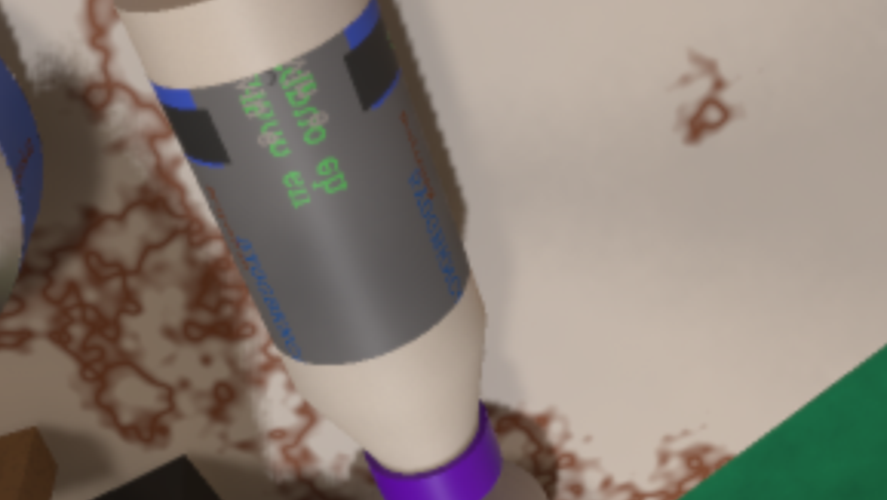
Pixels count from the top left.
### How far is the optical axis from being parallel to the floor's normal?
33 degrees

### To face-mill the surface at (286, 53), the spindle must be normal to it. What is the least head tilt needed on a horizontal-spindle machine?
76 degrees

